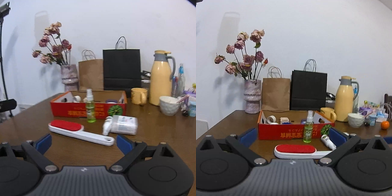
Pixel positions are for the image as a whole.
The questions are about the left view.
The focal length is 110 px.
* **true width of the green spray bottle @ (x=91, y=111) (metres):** 0.03
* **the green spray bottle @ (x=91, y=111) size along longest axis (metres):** 0.13
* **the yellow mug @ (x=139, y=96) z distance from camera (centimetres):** 56
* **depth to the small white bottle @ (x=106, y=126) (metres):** 0.35
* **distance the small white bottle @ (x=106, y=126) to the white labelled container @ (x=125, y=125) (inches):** 2
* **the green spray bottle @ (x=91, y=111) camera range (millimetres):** 412
